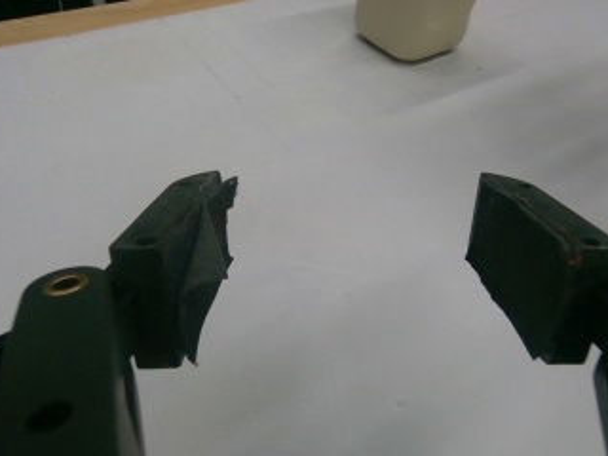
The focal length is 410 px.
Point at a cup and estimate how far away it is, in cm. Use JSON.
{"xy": [415, 25], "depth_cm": 32.2}
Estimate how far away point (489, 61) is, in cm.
36.7
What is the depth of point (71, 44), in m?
0.339
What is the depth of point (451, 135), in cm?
29.2
